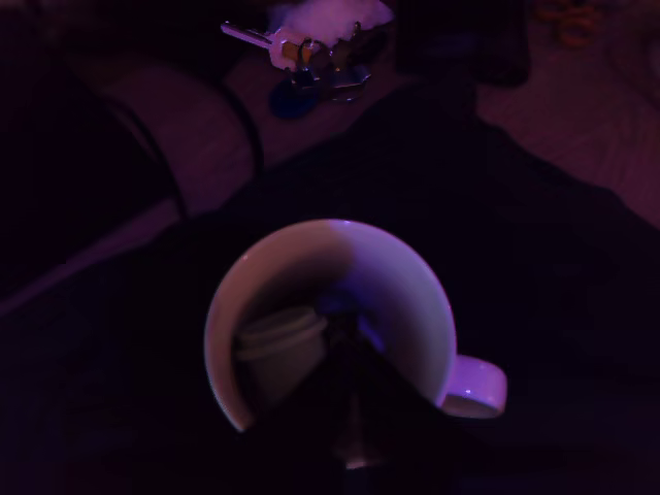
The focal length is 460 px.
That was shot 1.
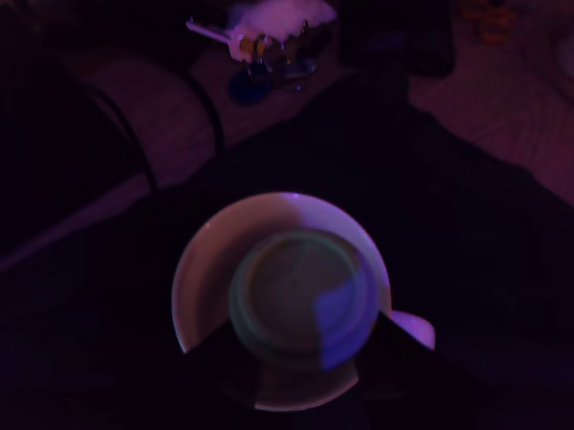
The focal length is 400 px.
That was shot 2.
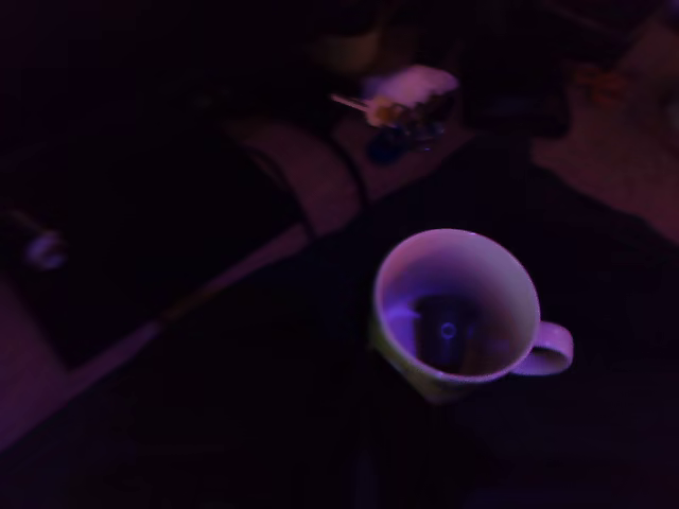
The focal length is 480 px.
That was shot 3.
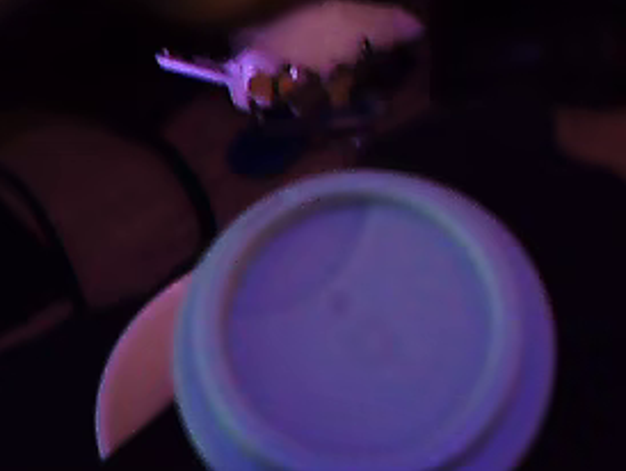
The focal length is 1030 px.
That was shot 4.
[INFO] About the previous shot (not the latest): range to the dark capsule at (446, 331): 275 mm
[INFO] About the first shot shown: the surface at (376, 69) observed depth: 313 mm
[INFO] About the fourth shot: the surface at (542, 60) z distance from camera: 412 mm
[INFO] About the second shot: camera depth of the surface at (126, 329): 201 mm
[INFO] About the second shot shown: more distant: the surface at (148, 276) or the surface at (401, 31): the surface at (401, 31)
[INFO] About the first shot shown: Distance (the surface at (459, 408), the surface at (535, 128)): 202 mm
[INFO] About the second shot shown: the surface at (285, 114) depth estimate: 289 mm
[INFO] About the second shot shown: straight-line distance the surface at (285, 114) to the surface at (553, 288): 203 mm
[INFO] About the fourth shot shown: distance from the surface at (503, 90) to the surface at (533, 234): 83 mm
